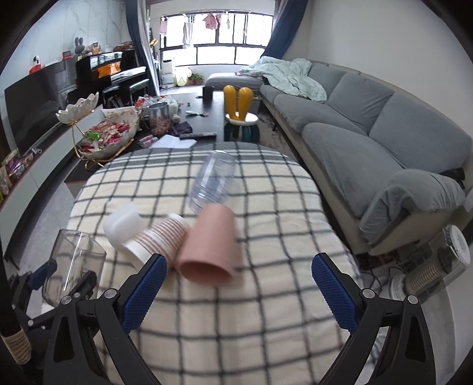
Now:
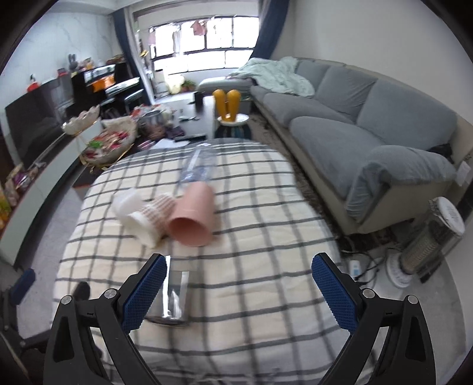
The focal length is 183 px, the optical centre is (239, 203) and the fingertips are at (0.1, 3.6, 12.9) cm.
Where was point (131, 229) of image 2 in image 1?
[128, 257]
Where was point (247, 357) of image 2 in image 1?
out of view
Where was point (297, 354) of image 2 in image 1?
out of view
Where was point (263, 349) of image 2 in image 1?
out of view
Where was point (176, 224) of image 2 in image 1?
[188, 266]
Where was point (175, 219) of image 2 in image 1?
[187, 262]
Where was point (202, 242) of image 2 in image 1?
[219, 283]
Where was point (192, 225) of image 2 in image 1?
[209, 268]
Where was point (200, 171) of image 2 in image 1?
[215, 183]
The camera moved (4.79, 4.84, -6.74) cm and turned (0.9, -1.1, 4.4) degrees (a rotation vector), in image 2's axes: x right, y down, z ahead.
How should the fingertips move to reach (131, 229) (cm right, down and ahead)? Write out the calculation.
Same point in image 1: (128, 257)
Lens distortion: too large to triangulate
Depth ≈ 29.7 cm
Right of the camera ≈ -20.2 cm
Down from the camera ≈ 4.8 cm
Offset = (right, down, depth) - fingertips = (-20.2, 4.8, 29.7) - (0.1, 3.6, 12.9) = (-20.3, 1.2, 16.8) cm
Between the fingers? no
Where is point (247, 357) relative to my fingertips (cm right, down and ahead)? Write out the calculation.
Same point in image 1: out of view, so can't triangulate
Depth ≈ 17.6 cm
Right of the camera ≈ 1.2 cm
Down from the camera ≈ 20.2 cm
Offset = (right, down, depth) - fingertips = (1.2, 20.2, 17.6) - (0.1, 3.6, 12.9) = (1.1, 16.6, 4.7) cm
Between the fingers? no
